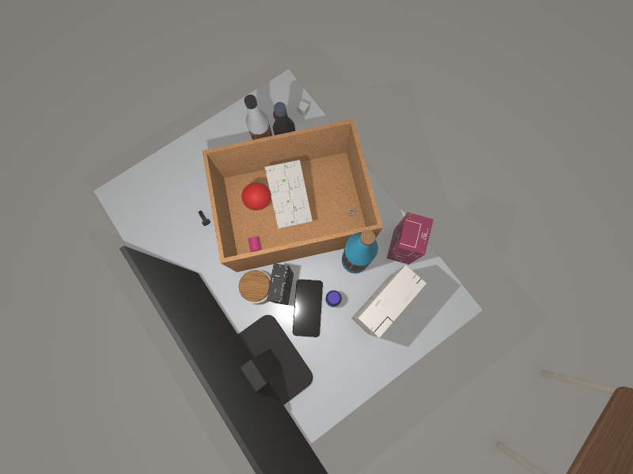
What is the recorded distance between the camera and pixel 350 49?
204.2 centimetres

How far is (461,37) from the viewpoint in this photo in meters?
2.048

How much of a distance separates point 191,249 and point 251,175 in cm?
27.8

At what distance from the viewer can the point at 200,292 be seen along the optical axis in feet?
2.620

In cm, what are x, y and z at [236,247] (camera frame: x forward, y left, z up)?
(103.9, 22.9, -3.1)

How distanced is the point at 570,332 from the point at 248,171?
164.8cm

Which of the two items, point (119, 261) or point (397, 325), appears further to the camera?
point (119, 261)

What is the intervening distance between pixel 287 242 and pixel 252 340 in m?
0.288

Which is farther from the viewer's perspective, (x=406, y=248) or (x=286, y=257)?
(x=286, y=257)

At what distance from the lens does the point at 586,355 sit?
1659 millimetres

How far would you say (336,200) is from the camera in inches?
41.97

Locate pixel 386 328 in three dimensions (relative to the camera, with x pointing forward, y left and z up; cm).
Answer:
(79.4, -15.4, -20.1)

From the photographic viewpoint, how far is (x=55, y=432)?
5.319 feet

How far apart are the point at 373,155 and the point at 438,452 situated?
1431mm

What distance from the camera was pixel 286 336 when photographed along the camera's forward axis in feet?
3.205

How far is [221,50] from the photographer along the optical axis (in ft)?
6.734

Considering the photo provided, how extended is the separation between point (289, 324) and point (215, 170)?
1.541 ft

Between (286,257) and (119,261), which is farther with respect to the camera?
(119,261)

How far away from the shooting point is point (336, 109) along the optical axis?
6.427 ft

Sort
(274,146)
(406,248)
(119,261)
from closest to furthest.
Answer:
(406,248) → (274,146) → (119,261)

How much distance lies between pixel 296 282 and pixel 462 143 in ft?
4.484

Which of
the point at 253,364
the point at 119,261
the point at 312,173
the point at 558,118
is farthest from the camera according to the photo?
the point at 558,118

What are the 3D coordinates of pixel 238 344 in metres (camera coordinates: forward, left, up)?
(0.812, 0.175, -0.241)
